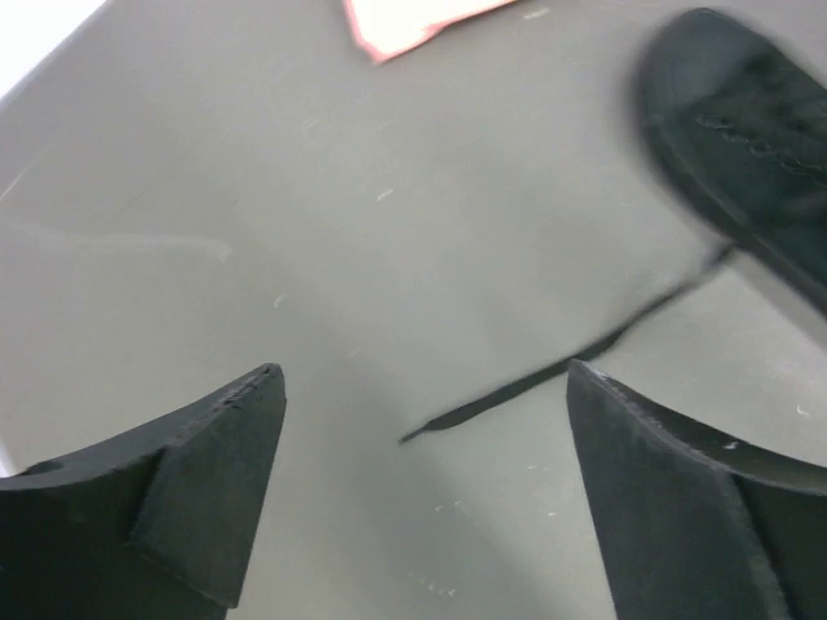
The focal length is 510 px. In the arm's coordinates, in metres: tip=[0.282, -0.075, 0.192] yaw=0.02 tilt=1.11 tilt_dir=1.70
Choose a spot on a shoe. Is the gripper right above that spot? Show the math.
Shoe: at (730, 115)
Where the gripper would land: (490, 402)
Error right in the image: about 0.141 m
Error up in the image: about 0.150 m
Image right, in the arm's axes = (cos(yaw), sin(yaw)) = (cos(0.02), sin(0.02)) = (1.000, 0.020)
Image up, in the arm's axes = (-sin(yaw), cos(yaw)) = (-0.020, 1.000)
Move = error right * image right + error up * image up = 0.141 * (1.000, 0.020) + 0.150 * (-0.020, 1.000) = (0.138, 0.153) m
Target = tip + move = (0.282, -0.075) + (0.138, 0.153) = (0.420, 0.078) m
Distance to move = sqrt(0.138^2 + 0.153^2) = 0.206 m
Lined up (within 0.02 m)? 0.206 >= 0.02, so no
